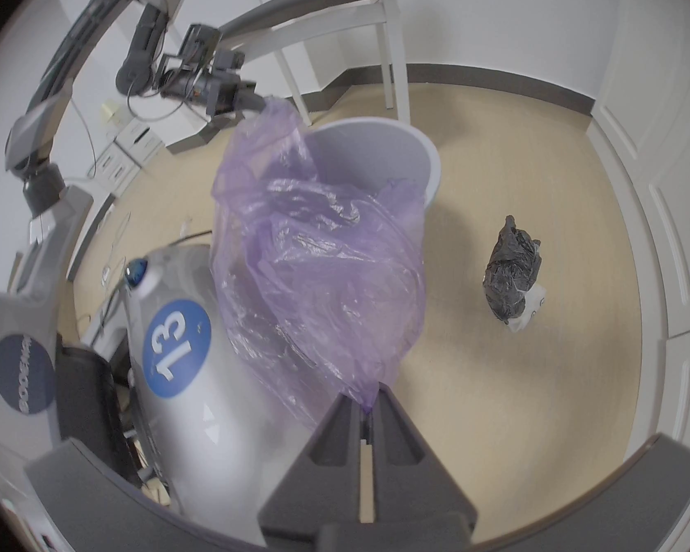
Work out how far the spot at pixel [349, 141] is from the camera's viewpoint. (in cm) Return JSON. Answer: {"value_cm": 28.5}
Estimate depth: the spot at pixel [501, 430]. (in cm) Return JSON. Answer: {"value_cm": 24.4}
Tell me how far into the scene the spot at pixel [201, 311] sits, measured from the camera. (in cm) Return JSON. Answer: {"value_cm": 17.4}
How far is the spot at pixel [198, 203] from where the picture was taken (cm)? Return JSON. Answer: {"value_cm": 74.8}
How much distance separates the camera from the spot at pixel [438, 342] (cm)? Return JSON. Answer: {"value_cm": 33.5}
